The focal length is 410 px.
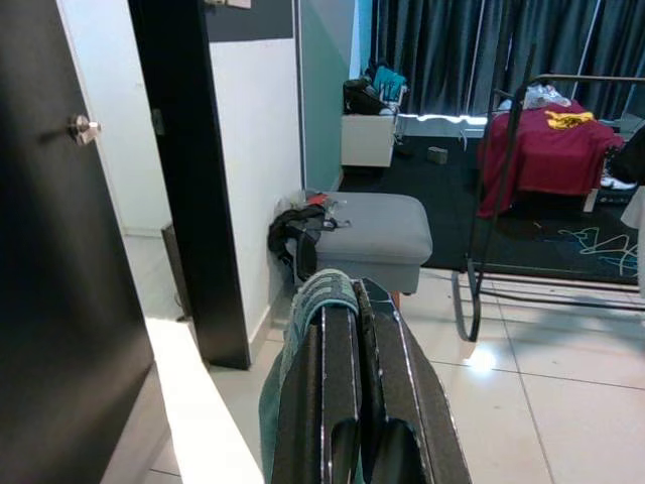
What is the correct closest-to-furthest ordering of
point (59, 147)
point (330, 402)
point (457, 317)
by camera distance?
point (330, 402) < point (59, 147) < point (457, 317)

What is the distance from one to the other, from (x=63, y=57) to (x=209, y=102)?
30.1 centimetres

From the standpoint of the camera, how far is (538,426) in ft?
3.827

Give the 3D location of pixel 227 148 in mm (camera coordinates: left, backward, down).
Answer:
(258, -1073, -242)

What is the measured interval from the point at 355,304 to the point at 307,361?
21mm

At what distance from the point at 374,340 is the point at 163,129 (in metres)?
1.068

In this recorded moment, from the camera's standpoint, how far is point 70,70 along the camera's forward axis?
0.872m

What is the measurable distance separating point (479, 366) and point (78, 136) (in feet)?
4.326

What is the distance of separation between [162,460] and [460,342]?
3.272 ft

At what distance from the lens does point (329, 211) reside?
1557mm

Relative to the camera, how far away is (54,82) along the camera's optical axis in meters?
0.832

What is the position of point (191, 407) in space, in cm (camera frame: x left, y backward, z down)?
(38.4, -117.2, 48.0)

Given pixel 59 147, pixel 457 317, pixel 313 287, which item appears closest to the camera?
pixel 313 287

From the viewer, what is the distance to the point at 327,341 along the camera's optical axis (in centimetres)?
7.7

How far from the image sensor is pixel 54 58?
828mm

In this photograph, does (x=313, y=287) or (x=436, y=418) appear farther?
(x=313, y=287)

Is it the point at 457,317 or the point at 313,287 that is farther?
the point at 457,317

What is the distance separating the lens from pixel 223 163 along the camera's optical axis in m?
1.059

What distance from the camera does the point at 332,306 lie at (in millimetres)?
87

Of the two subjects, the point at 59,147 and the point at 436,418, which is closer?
the point at 436,418

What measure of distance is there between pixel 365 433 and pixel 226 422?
119.4 centimetres

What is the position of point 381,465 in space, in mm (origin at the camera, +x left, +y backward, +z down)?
(-9, -68, 38)

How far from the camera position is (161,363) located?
1318 millimetres
